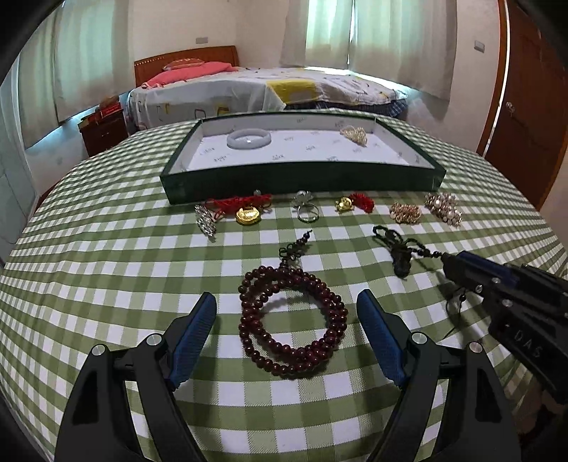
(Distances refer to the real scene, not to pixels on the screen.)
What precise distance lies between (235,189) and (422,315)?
191 millimetres

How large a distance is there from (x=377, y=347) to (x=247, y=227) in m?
0.135

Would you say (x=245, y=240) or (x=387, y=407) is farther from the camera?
(x=245, y=240)

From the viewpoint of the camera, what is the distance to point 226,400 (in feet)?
0.289

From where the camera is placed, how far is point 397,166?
0.203 metres

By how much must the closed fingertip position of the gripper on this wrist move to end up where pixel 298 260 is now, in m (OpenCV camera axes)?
(0.008, -0.018, 0.027)

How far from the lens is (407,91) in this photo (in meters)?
1.259

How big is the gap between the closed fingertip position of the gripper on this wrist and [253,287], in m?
0.022

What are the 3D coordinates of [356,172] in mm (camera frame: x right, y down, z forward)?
(69, -65, 205)

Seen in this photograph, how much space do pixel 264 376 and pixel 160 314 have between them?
78 mm

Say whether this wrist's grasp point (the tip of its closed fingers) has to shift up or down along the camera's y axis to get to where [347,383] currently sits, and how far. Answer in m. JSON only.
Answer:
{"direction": "down", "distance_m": 0.045}

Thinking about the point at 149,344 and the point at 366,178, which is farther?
the point at 366,178

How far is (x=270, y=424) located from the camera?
0.080 meters

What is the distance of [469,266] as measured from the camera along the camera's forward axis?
0.360 ft

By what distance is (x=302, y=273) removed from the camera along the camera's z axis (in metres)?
0.140

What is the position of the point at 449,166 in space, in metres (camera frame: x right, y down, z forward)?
(0.317, -0.140, 0.321)

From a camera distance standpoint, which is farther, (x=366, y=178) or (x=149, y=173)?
(x=149, y=173)

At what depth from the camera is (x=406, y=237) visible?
0.177 metres

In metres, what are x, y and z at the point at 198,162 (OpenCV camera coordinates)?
(-0.119, -0.101, 0.263)

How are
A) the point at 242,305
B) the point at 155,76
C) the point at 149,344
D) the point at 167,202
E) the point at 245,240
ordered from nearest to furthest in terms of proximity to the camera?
the point at 149,344 < the point at 242,305 < the point at 245,240 < the point at 167,202 < the point at 155,76

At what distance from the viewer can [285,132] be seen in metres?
0.343

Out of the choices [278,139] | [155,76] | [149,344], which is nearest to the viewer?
[149,344]

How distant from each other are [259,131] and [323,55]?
6.075 feet

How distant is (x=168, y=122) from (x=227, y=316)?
1.327m

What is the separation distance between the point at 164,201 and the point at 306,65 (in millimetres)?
2120

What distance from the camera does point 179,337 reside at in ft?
0.246

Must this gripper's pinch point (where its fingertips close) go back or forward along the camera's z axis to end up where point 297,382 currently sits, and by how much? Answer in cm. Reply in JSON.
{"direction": "back", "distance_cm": 3.3}
